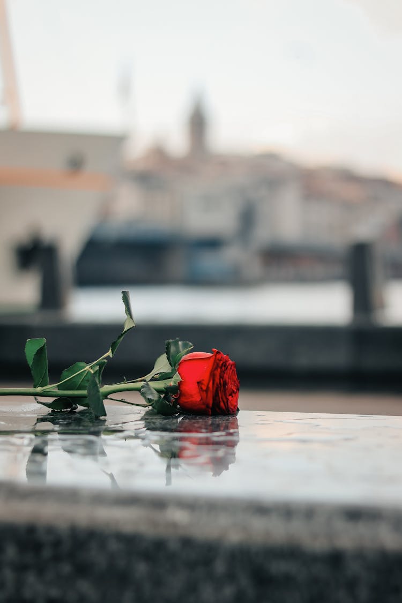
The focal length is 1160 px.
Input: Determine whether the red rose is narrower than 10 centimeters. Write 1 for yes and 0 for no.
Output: 1
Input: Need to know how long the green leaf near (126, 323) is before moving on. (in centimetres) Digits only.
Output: 5.6
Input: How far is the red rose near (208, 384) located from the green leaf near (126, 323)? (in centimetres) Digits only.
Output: 8.8
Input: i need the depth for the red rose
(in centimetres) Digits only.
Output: 99.0
